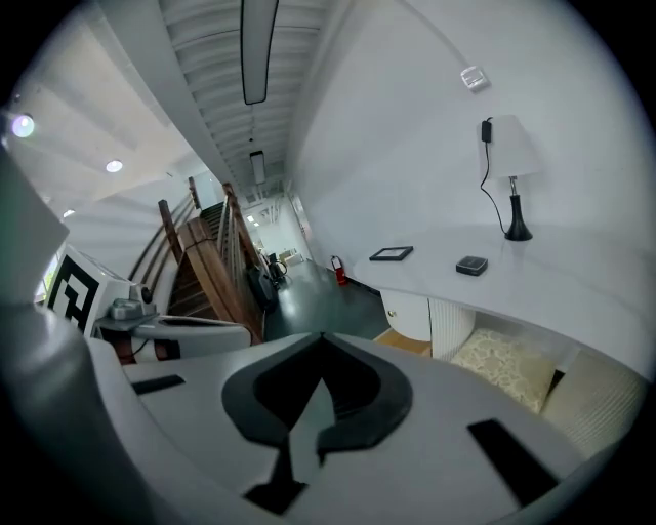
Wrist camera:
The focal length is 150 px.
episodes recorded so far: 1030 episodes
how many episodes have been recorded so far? 1030 episodes have been recorded so far.
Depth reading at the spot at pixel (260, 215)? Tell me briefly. Approximately 4.48 metres.
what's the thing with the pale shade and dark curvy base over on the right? it's a table lamp.
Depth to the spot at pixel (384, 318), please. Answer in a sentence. I'd say 1.34 metres.
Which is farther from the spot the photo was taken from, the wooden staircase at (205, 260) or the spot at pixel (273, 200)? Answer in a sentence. The spot at pixel (273, 200) is deeper.
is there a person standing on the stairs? no, nobody is on the stairs.
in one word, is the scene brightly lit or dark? bright
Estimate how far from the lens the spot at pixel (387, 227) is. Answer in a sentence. It's about 1.16 metres away.
